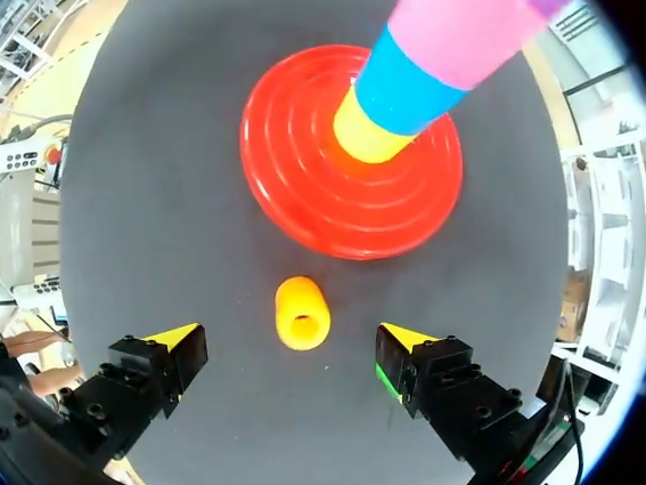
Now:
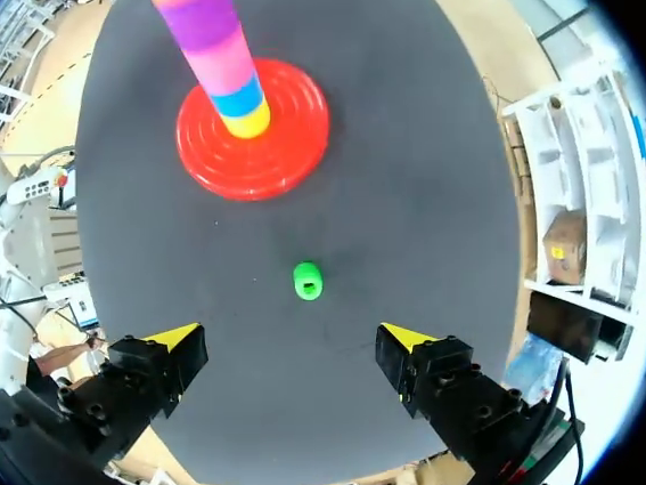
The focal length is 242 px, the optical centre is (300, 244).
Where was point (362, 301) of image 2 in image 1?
hidden
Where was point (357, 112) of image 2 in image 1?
[474, 162]
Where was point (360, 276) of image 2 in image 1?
hidden
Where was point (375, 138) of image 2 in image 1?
[487, 200]
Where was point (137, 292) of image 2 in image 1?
hidden
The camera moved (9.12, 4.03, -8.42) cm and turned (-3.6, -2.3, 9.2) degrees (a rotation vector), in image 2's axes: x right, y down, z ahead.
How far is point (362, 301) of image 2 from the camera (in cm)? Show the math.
In image 1: hidden, so can't triangulate
Estimated depth ~ 27.1 cm
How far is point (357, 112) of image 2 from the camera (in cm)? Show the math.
In image 1: (474, 162)
Lens distortion: too large to triangulate
Estimated depth ~ 24.9 cm
